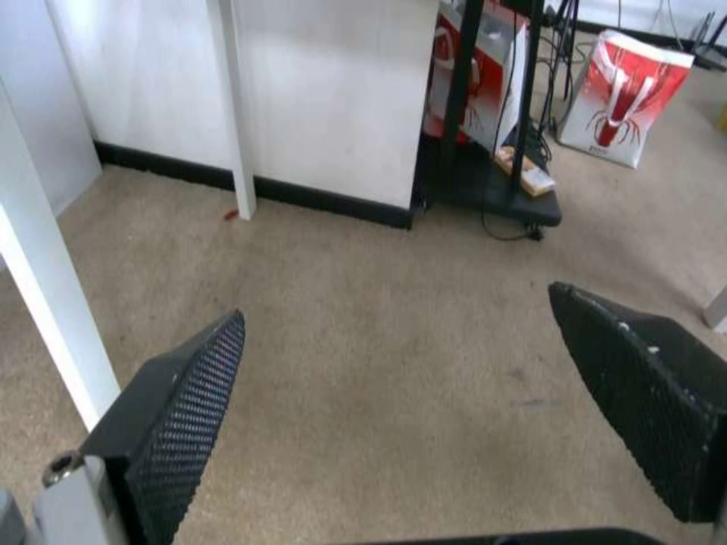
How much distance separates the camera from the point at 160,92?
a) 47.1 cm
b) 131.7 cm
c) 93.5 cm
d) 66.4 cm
c) 93.5 cm
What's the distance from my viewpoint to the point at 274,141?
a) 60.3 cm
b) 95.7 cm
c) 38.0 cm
b) 95.7 cm
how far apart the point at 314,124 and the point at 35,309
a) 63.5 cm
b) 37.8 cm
a) 63.5 cm
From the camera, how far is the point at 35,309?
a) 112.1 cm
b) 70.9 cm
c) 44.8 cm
c) 44.8 cm
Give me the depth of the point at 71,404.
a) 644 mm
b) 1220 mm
a) 644 mm
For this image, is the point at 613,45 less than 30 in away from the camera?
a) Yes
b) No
b) No
